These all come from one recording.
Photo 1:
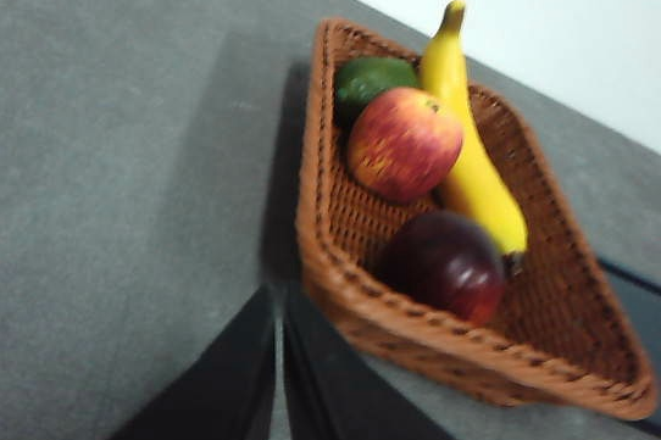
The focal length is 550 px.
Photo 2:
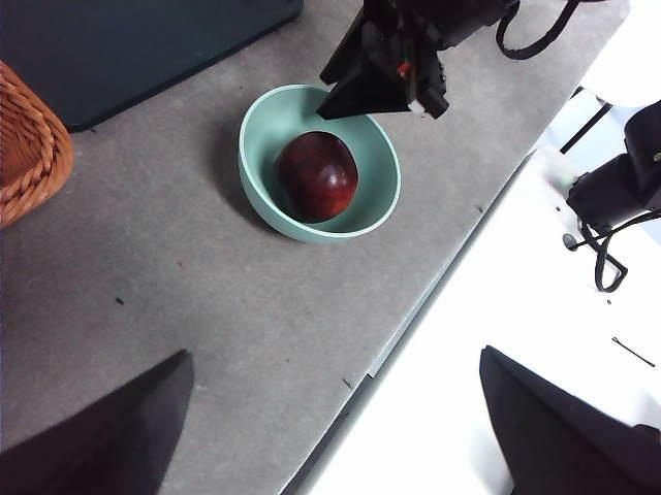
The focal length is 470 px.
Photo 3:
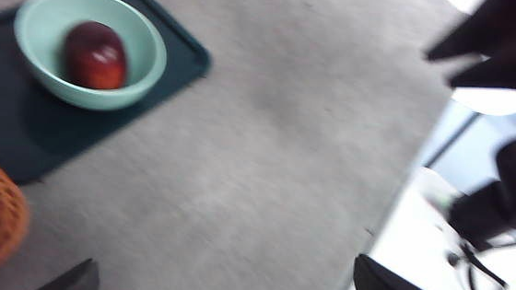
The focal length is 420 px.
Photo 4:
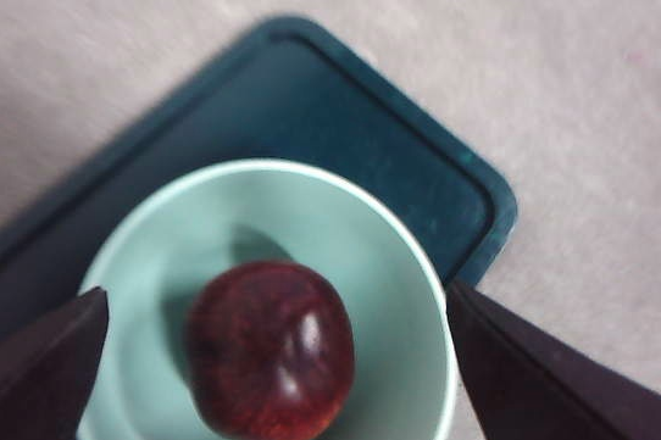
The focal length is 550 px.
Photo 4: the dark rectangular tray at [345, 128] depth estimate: 276 millimeters
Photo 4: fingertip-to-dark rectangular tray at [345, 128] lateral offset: right 32 millimeters
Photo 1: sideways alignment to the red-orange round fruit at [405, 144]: right 76 millimeters
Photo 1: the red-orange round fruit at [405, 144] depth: 341 millimeters
